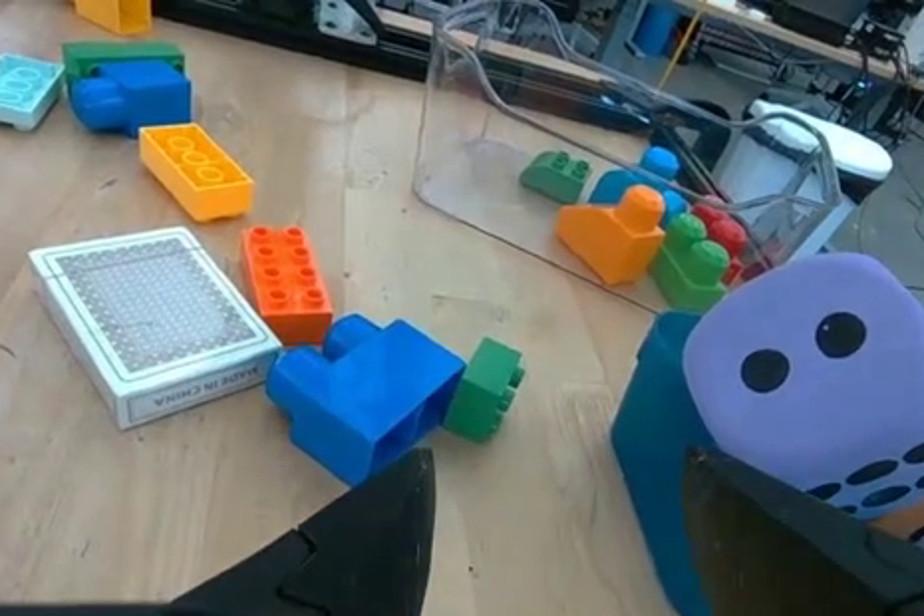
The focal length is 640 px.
After rotating the picture a whole turn, is the blue brick @ x=364, y=396 on the right or left of the purple die @ x=837, y=404? left
If a person has spotted the orange brick @ x=285, y=289, is looking leftward in the picture the right advice for finding the purple die @ x=837, y=404? no
For the orange brick @ x=285, y=289 to have a larger x coordinate than the green brick @ x=493, y=376, which way must the x-axis increase across the image: right or left? left
